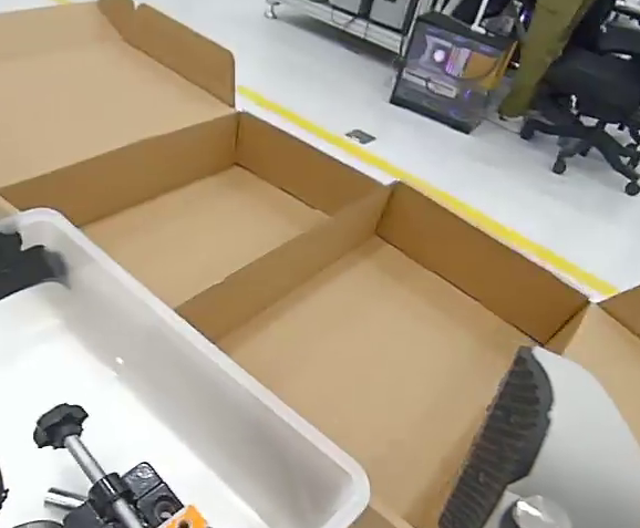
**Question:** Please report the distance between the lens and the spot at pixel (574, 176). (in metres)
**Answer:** 2.886

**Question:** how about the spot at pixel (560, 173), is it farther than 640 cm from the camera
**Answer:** No

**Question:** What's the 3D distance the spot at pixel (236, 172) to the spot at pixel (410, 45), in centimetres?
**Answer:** 267.5

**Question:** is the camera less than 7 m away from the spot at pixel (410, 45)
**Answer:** Yes

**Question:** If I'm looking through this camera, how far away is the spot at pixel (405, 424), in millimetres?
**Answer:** 417

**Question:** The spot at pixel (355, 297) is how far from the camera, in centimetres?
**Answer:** 52.9

